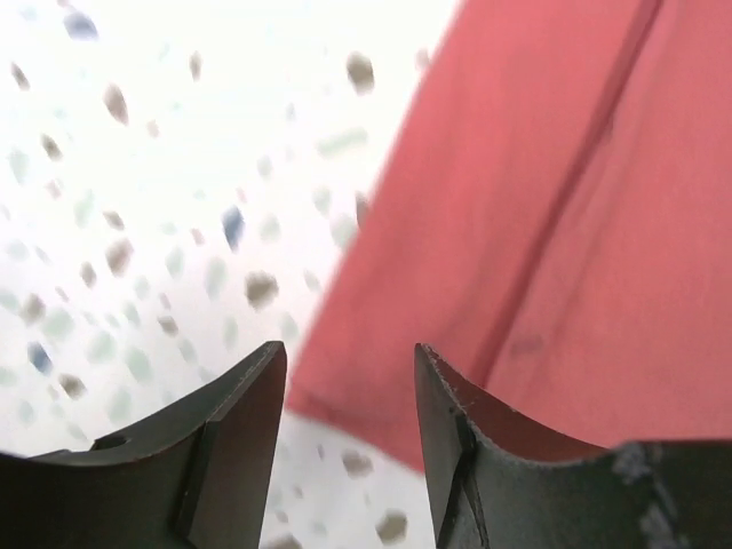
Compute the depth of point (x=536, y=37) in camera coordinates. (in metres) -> 0.23 metres.
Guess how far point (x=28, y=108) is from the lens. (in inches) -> 11 inches.
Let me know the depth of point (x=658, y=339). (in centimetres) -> 22 centimetres.
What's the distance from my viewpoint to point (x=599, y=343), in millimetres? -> 226 millimetres.
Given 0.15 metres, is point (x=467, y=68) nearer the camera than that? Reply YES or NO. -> NO.
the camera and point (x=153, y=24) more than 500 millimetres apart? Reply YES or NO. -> NO.
